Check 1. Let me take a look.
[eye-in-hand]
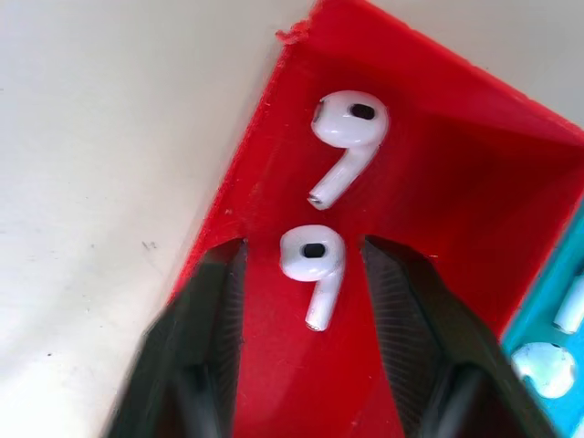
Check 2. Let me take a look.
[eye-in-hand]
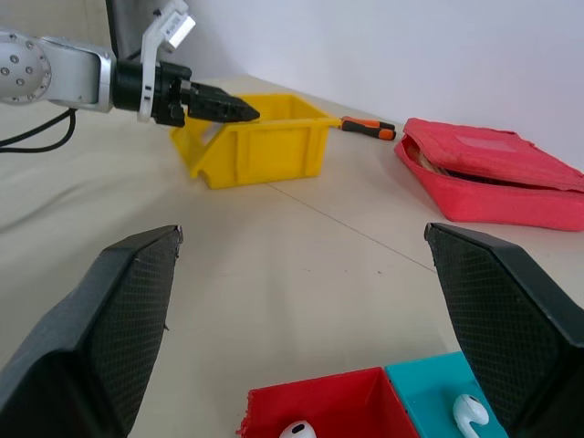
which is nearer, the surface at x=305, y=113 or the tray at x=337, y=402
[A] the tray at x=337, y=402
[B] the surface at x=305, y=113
A
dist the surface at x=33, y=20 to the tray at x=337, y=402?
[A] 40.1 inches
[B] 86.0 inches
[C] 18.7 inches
A
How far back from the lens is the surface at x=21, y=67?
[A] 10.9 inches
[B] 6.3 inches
A
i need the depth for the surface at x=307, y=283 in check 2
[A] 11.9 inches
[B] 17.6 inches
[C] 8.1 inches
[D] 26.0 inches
A
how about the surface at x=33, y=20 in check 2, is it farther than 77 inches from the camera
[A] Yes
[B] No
B
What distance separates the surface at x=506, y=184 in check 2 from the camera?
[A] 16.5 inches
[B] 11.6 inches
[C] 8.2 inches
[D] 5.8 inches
A
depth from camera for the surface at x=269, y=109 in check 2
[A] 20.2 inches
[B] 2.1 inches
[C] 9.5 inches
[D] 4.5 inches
A
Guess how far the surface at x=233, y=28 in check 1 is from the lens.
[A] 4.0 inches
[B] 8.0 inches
A
